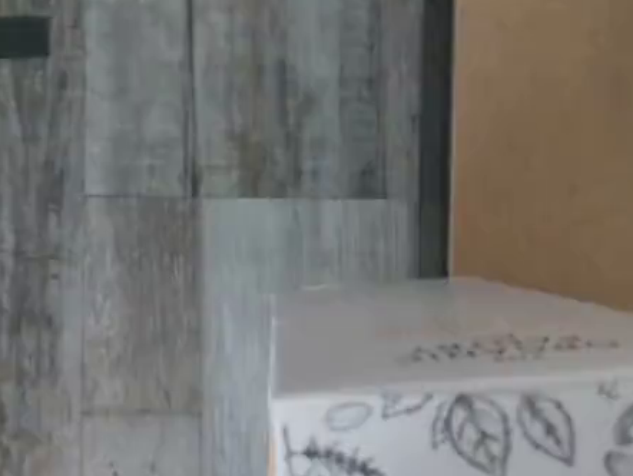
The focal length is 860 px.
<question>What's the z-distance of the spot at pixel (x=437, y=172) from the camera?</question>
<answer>38.5 cm.</answer>
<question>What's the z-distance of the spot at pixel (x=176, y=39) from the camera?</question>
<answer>38.1 cm.</answer>
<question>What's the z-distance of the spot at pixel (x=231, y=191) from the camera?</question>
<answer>38.3 cm.</answer>
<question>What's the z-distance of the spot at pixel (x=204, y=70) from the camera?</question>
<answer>38.2 cm.</answer>
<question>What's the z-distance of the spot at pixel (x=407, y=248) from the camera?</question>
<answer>38.6 cm.</answer>
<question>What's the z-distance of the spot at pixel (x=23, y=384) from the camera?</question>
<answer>38.1 cm.</answer>
